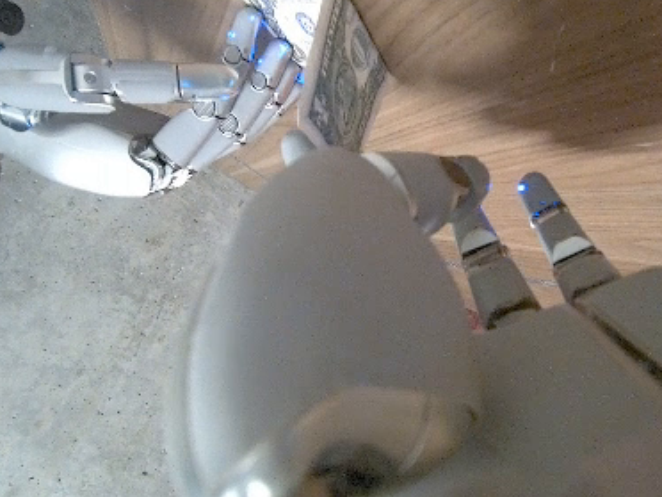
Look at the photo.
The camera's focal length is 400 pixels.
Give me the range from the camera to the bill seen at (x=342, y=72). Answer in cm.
Looks like 17.6 centimeters.

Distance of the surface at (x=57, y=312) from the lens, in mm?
About 835 millimeters.

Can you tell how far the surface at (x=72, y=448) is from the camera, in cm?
86.1 centimeters, roughly.

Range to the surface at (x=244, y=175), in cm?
80.7 centimeters, roughly.

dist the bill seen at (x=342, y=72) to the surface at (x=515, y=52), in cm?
Estimated: 7.4 centimeters.

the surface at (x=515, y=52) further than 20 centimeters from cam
no

